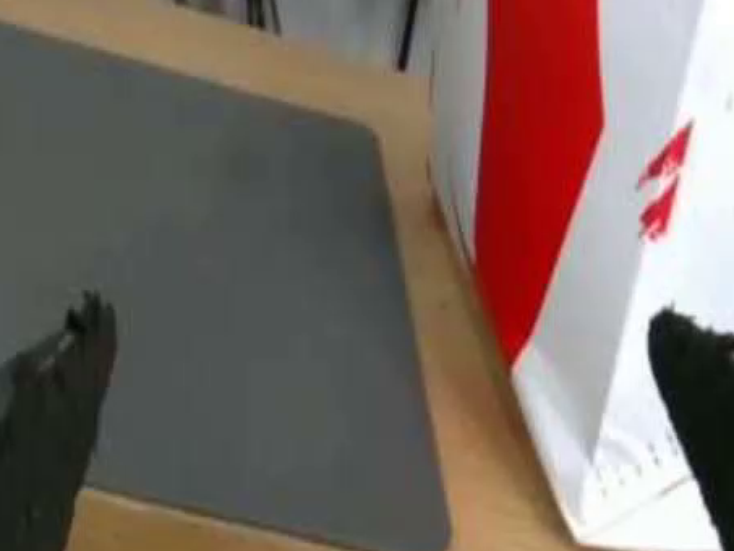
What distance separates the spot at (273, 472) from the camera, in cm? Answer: ~20.7 cm
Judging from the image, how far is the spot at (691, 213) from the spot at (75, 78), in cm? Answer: ~36.7 cm
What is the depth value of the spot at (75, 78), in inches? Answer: ~18.1 in
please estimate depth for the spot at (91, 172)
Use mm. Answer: ~347 mm
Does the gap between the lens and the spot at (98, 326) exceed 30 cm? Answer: No
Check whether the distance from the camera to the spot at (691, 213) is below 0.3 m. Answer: Yes
